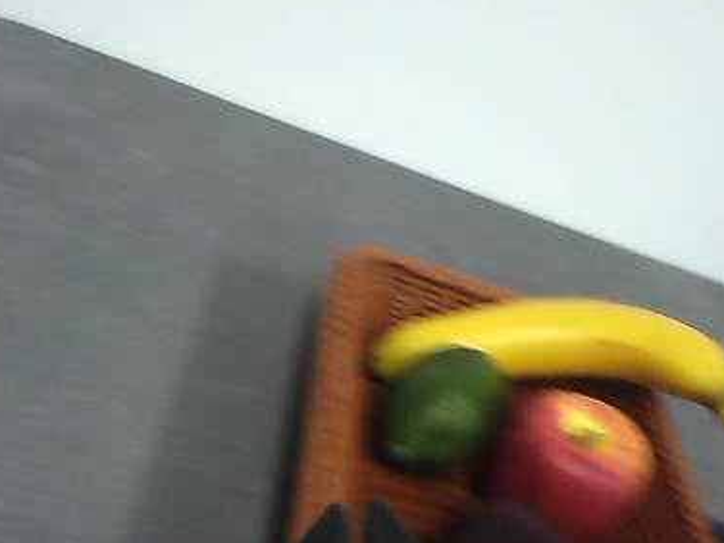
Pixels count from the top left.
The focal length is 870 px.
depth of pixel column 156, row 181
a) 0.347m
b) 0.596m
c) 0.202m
b)
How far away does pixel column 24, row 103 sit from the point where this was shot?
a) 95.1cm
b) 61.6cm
b)
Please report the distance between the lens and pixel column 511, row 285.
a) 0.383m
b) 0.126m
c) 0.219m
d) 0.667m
d)
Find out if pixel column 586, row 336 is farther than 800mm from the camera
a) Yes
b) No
b)
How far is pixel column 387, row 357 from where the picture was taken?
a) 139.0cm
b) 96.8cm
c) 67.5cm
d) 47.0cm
d)
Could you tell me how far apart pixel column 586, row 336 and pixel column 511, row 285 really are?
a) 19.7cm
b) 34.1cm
a)
